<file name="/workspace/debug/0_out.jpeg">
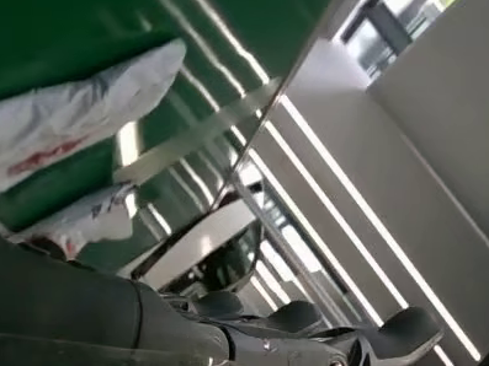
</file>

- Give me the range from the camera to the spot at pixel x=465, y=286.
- approximately 2.76 m
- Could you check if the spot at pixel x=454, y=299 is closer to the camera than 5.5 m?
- yes
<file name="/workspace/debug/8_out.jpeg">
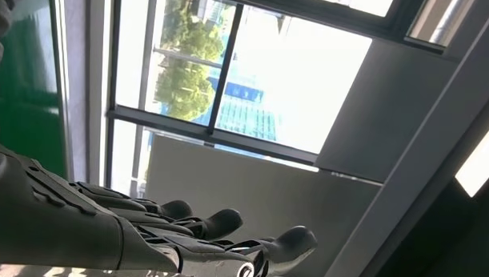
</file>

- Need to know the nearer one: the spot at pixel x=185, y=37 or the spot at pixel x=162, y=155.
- the spot at pixel x=185, y=37
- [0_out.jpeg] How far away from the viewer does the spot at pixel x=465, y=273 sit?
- approximately 2.77 m
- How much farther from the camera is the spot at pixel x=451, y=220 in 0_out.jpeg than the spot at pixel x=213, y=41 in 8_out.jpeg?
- 0.67 m
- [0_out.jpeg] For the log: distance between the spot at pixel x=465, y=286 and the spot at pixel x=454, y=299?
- approximately 0.09 m
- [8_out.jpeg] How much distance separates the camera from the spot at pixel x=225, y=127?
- approximately 2.40 m
